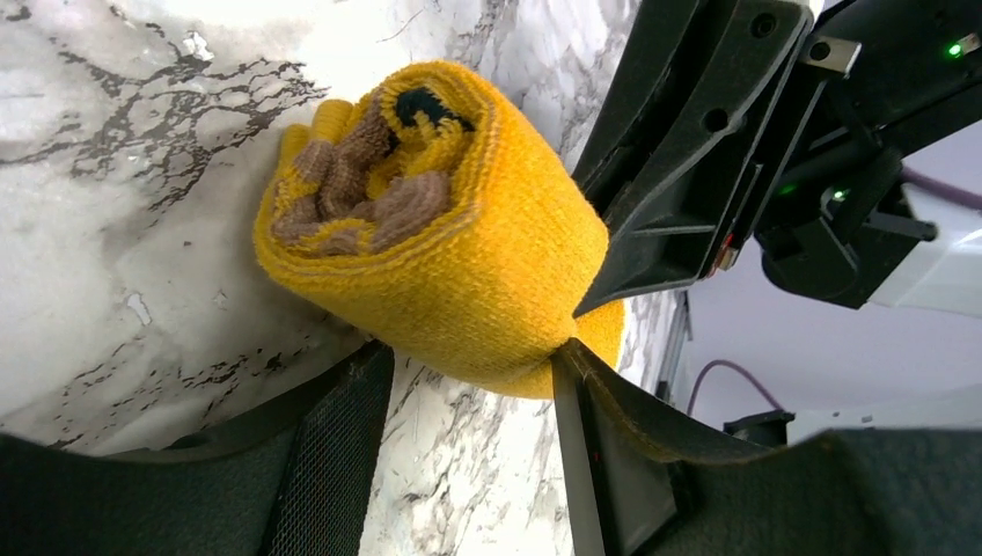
Input: What distance is the yellow towel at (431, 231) from the robot's fingertips? Tell me briefly.
Output: I'd put it at 6.7 cm.
